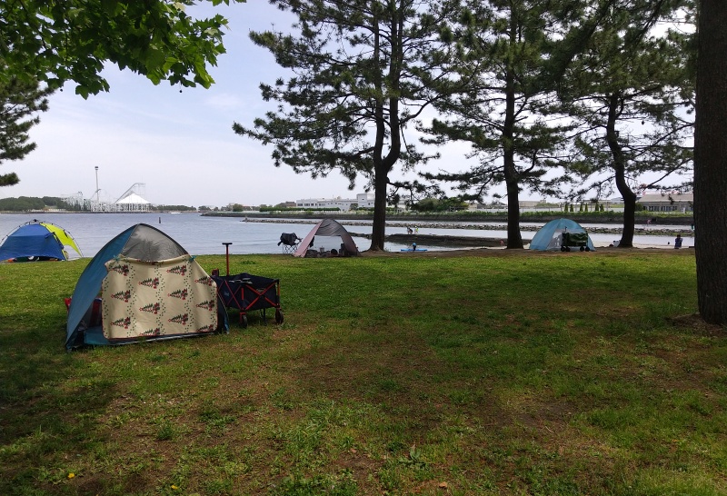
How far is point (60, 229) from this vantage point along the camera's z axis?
18.3 metres

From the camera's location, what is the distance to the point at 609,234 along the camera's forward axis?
4100 centimetres

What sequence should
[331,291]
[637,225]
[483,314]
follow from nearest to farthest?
1. [483,314]
2. [331,291]
3. [637,225]

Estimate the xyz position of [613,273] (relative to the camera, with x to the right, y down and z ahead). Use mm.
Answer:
(6024, 623, 10578)

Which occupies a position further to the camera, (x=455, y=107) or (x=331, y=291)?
(x=455, y=107)

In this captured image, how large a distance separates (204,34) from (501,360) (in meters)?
4.62

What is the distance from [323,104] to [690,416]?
15828 millimetres

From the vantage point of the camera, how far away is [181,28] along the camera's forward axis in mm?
4316

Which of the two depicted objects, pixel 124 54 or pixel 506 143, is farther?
pixel 506 143

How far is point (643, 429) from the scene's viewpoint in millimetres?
3271

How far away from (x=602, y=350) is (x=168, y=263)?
537 cm

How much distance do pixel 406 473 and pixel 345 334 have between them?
10.2ft

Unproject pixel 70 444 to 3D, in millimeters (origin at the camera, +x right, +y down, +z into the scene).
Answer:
(-2129, 1429, 3193)

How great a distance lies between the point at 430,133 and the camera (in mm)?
17641

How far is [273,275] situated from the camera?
441 inches

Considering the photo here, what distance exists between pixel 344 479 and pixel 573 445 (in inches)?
64.4

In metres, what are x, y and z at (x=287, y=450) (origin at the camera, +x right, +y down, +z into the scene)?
(-0.53, 1.42, 3.09)

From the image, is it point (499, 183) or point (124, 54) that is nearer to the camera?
point (124, 54)

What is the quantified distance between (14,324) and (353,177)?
15049 mm

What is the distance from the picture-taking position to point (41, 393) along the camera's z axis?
4.03 metres

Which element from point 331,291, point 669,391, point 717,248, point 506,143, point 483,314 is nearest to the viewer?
point 669,391

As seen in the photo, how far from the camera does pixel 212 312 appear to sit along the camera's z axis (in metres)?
5.96

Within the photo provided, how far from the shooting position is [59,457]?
9.96ft
